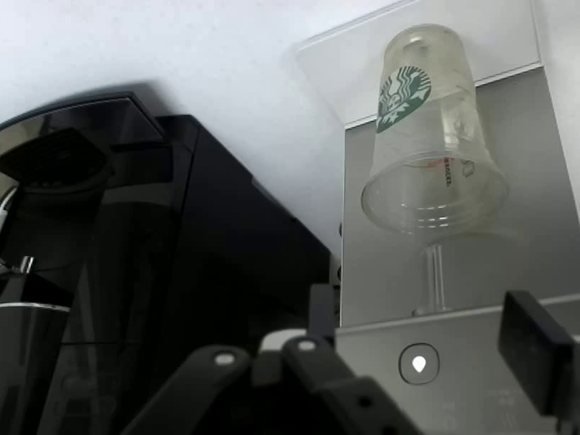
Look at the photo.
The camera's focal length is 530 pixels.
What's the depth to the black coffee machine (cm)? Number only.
44.2
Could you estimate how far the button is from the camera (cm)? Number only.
26.6
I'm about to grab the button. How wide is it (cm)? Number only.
2.0
